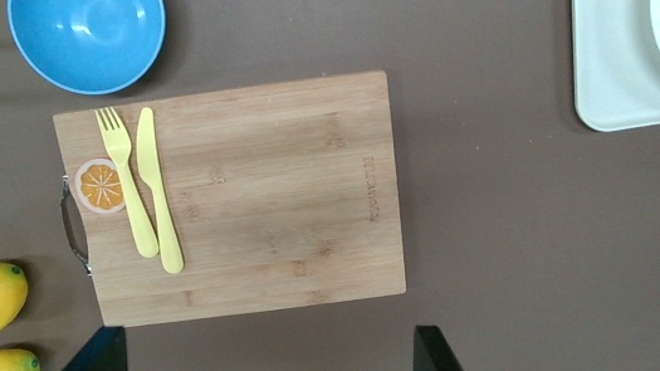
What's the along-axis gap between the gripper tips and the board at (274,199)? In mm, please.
about 331 millimeters
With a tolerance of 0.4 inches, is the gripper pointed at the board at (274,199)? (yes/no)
no
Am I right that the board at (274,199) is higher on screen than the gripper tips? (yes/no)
yes
